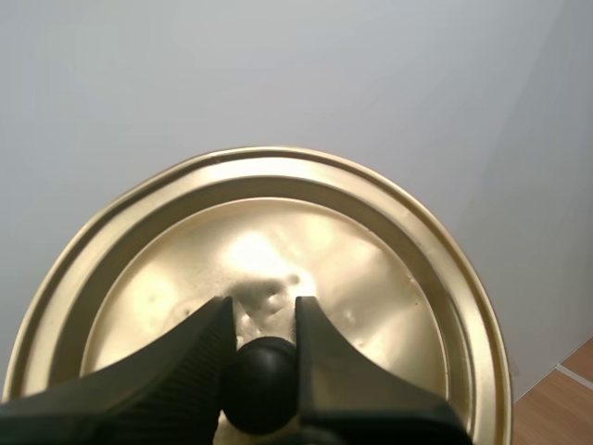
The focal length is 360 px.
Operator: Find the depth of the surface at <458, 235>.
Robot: Looks like 47.0 centimetres.
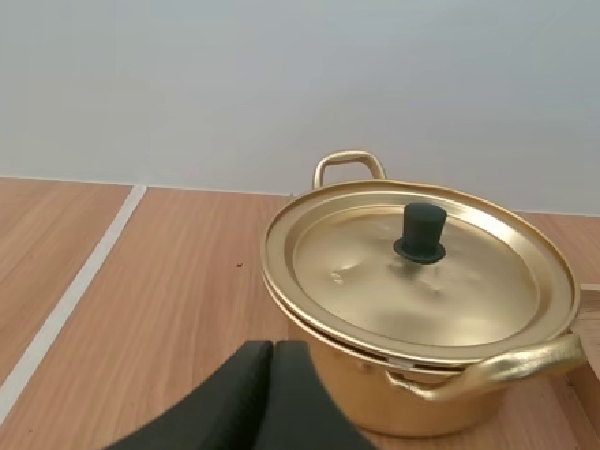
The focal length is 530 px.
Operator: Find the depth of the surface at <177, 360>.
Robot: Looks like 31.4 centimetres.
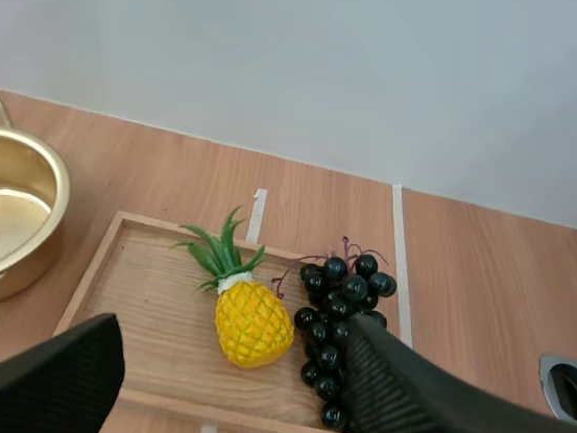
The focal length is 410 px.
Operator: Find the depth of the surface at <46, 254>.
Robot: Looks like 33.3 centimetres.
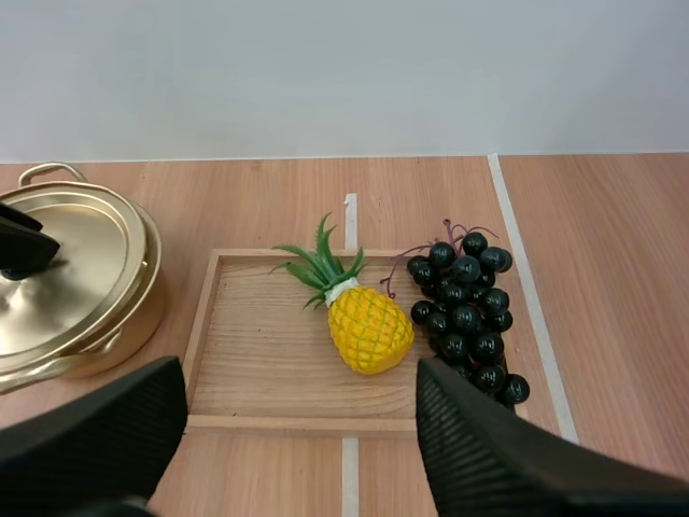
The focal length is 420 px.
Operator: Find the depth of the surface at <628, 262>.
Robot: Looks like 39.5 centimetres.
